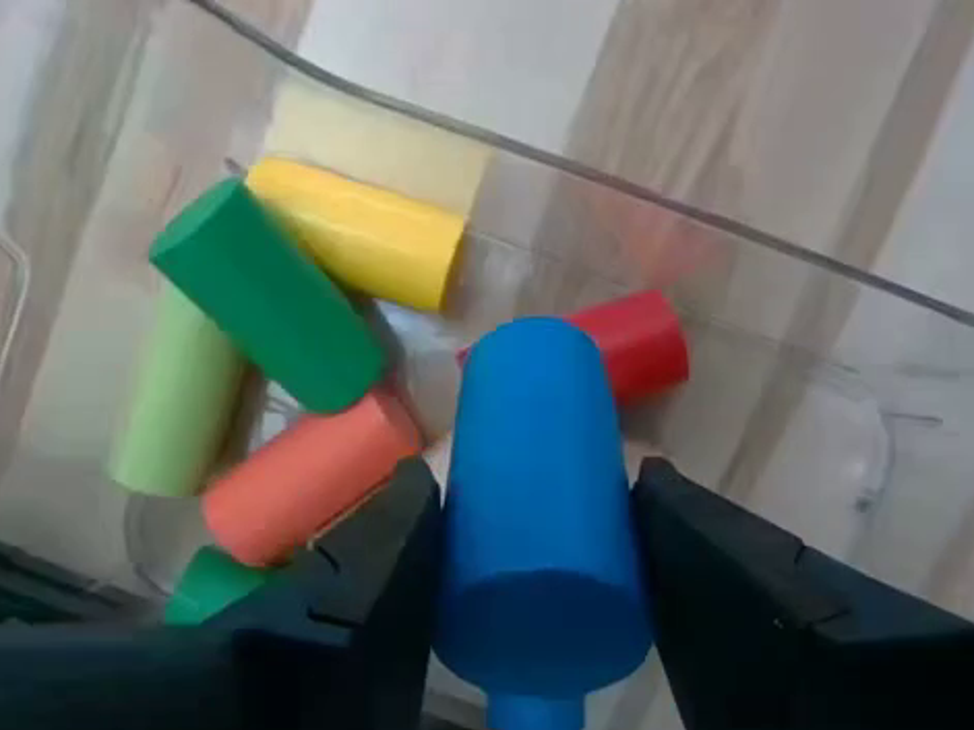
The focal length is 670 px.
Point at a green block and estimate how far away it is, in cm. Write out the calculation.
Location: (226, 257)
Edge pixels: (234, 341), (312, 263)
Size in pixels = sqrt((312 - 234)^2 + (341 - 263)^2) = 110 px
Real size ≈ 2.8 cm
Depth = focal length * real size / size in pixels = 670 * 2.8 / 110 = 17.1 cm
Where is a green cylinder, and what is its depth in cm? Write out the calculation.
Location: (189, 375)
Edge pixels: (135, 383), (232, 412)
Size in pixels = sqrt((232 - 135)^2 + (412 - 383)^2) = 101 px
Real size ≈ 2.7 cm
Depth = focal length * real size / size in pixels = 670 * 2.7 / 101 = 17.9 cm
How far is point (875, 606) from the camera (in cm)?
6.1
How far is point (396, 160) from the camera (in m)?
0.209
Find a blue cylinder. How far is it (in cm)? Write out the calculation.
Location: (542, 633)
Edge pixels: (445, 535), (629, 507)
Size in pixels = sqrt((629 - 445)^2 + (535 - 507)^2) = 186 px
Real size ≈ 2.6 cm
Depth = focal length * real size / size in pixels = 670 * 2.6 / 186 = 9.4 cm
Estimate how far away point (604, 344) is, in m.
0.184
